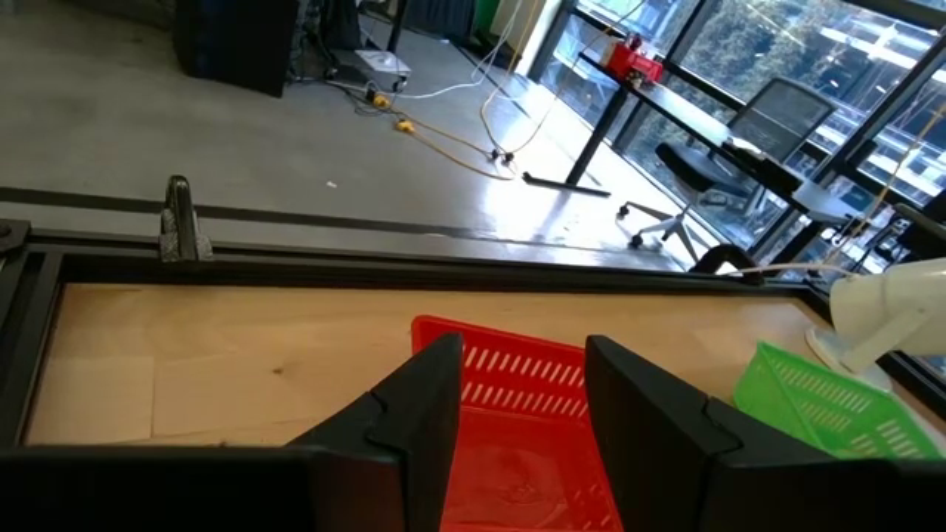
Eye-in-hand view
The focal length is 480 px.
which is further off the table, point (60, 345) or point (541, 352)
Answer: Point (541, 352).
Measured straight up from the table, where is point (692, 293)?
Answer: Approximately 0.0 inches.
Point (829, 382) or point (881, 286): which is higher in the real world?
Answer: Point (881, 286).
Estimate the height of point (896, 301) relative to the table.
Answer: Approximately 4.1 inches.
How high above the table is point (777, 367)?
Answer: Approximately 1.9 inches.
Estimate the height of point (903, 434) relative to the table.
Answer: Approximately 2.1 inches.
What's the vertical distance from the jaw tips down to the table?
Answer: Approximately 6.6 inches.
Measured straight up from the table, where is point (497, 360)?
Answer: Approximately 1.8 inches.
